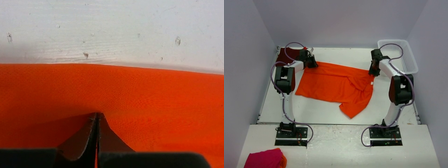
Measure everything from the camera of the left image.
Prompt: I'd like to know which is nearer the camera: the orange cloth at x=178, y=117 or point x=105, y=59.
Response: point x=105, y=59

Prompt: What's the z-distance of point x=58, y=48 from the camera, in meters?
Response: approximately 0.132 meters

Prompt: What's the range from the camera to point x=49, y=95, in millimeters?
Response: approximately 127 millimeters

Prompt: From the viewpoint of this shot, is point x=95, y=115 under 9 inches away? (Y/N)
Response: Y

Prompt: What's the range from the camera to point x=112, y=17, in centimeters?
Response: approximately 15.0 centimeters

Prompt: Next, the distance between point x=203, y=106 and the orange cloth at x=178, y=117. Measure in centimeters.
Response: approximately 3.5 centimeters

